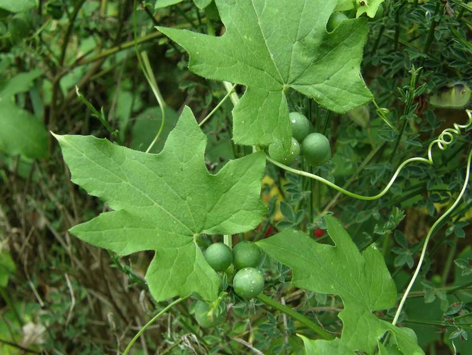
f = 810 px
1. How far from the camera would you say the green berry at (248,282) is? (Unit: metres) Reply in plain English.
0.204 m or so.
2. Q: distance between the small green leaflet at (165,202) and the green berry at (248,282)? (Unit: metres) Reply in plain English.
About 0.030 m apart.
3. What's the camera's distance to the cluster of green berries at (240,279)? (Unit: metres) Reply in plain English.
0.205 m or so.
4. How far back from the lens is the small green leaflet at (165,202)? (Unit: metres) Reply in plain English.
0.212 m or so.
